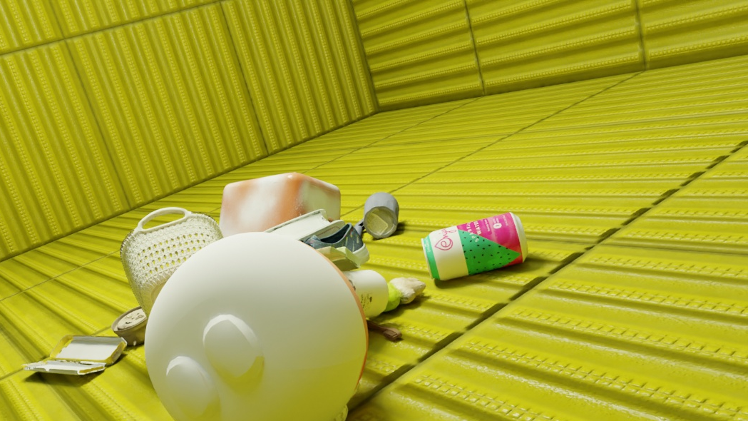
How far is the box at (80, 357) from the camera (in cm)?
128.2
